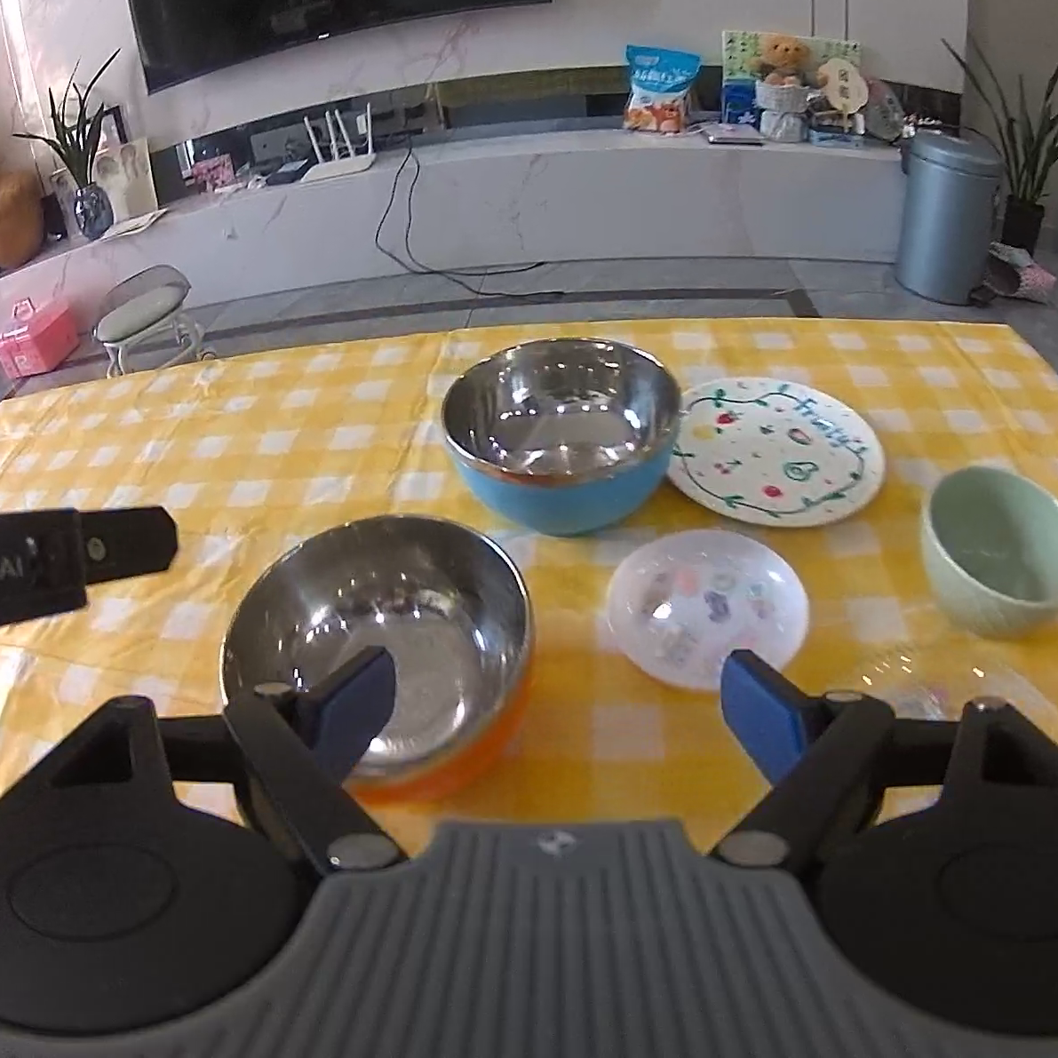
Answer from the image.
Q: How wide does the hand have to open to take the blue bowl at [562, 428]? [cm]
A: To fit around the blue bowl at [562, 428], the fingers should spread 12.0 cm.
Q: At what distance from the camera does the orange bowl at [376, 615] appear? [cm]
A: The distance between the camera and the orange bowl at [376, 615] comes out to 28.9 cm.
